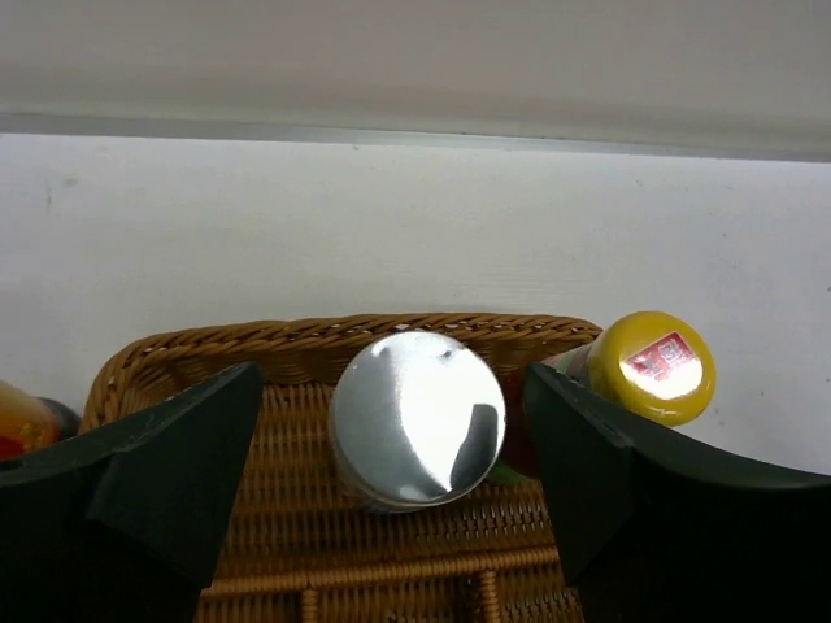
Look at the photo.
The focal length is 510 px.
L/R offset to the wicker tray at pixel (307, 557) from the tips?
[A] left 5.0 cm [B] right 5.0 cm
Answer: [A]
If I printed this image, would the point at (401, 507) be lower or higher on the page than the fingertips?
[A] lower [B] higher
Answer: [A]
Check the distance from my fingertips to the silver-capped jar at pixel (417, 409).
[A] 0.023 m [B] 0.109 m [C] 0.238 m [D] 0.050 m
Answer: [A]
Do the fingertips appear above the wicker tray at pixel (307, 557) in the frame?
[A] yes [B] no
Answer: [A]
